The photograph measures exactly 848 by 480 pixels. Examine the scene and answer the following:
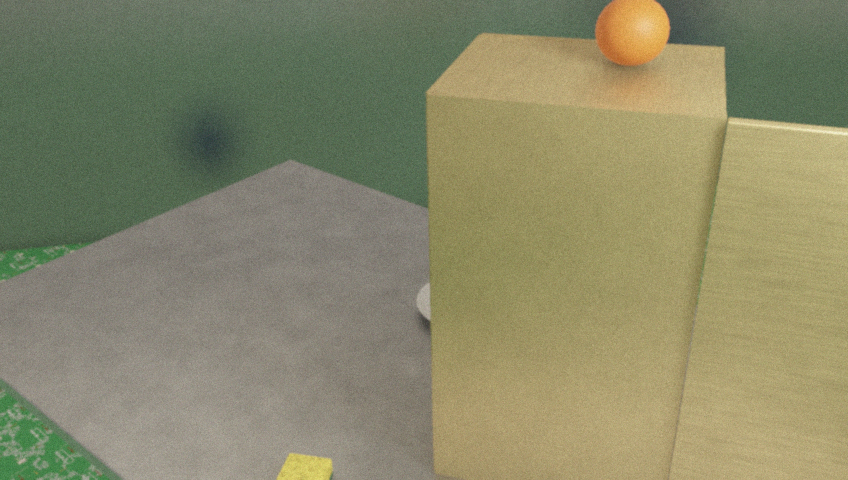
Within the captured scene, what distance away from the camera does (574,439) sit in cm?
102.5

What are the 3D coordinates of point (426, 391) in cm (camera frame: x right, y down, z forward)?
(0.4, 23.4, 127.6)

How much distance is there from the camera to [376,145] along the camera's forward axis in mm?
3602

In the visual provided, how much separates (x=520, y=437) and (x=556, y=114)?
0.435 metres

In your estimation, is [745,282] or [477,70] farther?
[477,70]

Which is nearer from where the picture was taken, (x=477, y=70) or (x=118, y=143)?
(x=477, y=70)

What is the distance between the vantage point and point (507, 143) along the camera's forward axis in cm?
86.5

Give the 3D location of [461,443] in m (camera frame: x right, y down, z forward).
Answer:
(0.049, 0.267, 1.085)

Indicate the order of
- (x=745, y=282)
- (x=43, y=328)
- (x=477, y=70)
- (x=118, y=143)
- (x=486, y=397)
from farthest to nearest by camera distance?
(x=118, y=143)
(x=43, y=328)
(x=486, y=397)
(x=477, y=70)
(x=745, y=282)

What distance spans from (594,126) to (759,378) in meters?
0.334

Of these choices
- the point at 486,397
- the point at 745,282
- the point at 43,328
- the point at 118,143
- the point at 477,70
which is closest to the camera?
the point at 745,282

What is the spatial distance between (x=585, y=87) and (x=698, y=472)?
47.7cm

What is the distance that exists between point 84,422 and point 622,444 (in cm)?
78.1

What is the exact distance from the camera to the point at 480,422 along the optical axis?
105.8cm

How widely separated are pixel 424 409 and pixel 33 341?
0.698 meters

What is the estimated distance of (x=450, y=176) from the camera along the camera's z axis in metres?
0.903

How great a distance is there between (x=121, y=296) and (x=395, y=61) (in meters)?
2.131

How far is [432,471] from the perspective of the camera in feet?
3.699

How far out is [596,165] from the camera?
0.847 m

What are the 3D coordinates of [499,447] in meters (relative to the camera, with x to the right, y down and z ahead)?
(0.098, 0.269, 1.068)

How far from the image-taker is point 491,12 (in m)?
3.410

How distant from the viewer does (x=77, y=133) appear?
3.353m
